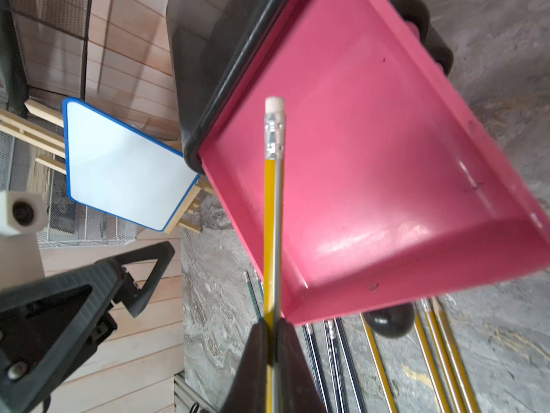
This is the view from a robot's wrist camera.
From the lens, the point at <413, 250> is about 14.7 centimeters away.
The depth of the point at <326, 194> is 18.0 centimeters.
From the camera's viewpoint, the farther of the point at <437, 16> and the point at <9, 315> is the point at <437, 16>.
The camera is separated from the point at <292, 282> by 21.0 centimeters.
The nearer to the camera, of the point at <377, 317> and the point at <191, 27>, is the point at <377, 317>.
